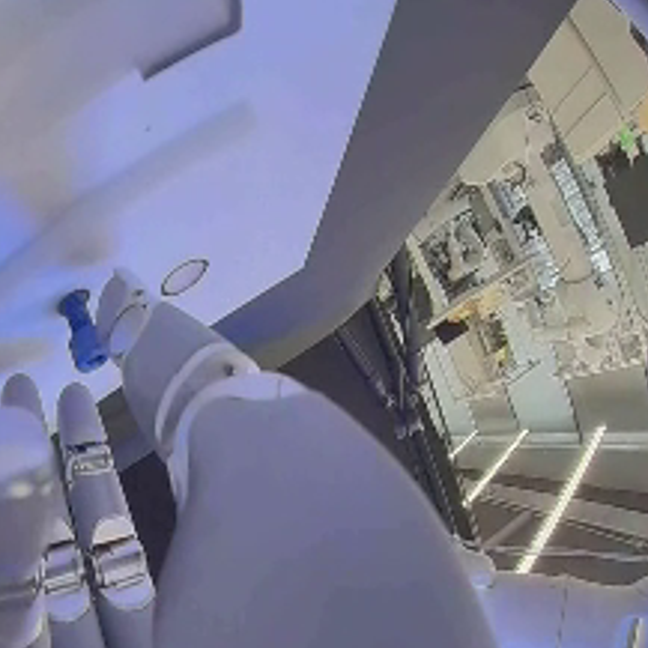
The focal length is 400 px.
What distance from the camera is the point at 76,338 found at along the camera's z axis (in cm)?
11.1

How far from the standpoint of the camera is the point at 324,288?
0.387m

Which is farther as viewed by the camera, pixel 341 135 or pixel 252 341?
pixel 252 341

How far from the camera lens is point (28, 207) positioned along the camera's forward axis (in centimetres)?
7.9

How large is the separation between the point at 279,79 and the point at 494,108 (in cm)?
19.2

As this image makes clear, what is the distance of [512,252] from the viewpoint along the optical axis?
3.311m

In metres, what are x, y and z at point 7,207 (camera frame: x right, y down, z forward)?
(-0.069, -0.027, 0.074)

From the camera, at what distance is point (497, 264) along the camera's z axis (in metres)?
3.376

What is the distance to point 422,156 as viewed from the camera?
25.1 cm

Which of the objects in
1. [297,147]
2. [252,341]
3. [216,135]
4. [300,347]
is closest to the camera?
[216,135]

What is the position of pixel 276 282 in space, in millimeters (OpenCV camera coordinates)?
(-31, -23, 273)

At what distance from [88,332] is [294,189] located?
0.335 ft

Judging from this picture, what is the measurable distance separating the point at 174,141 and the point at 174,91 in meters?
0.015

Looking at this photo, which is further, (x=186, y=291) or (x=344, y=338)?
(x=344, y=338)

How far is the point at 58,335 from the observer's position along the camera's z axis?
13.0cm

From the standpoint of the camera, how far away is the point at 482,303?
3210 millimetres

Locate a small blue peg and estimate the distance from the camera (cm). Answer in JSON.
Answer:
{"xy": [76, 324], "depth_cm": 11.3}

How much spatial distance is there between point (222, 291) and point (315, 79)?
11.9 cm
